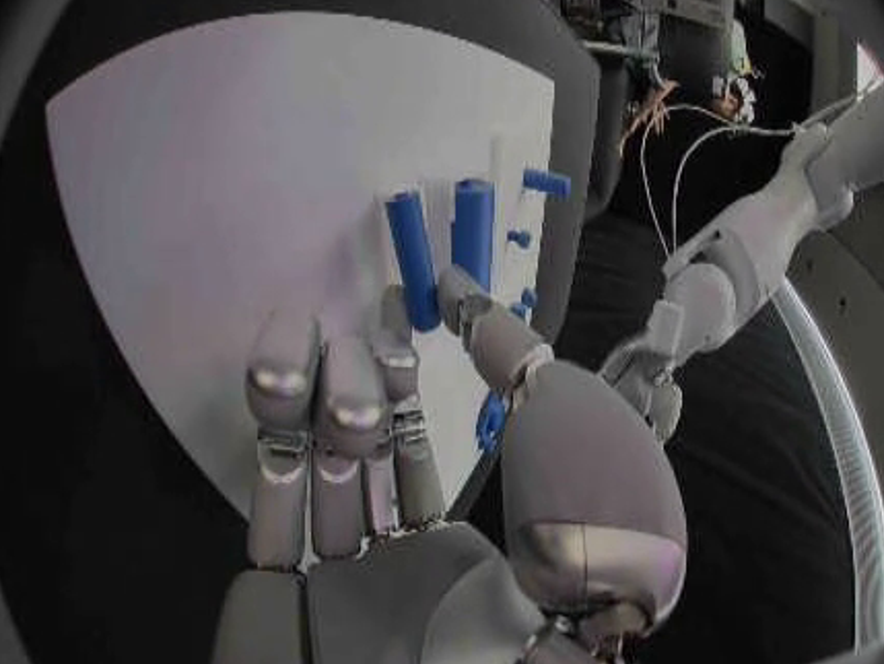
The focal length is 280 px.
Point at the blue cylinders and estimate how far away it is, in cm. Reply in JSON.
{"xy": [470, 229], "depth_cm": 14.1}
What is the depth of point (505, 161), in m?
0.197
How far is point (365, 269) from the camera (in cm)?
12.6
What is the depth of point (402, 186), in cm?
12.7
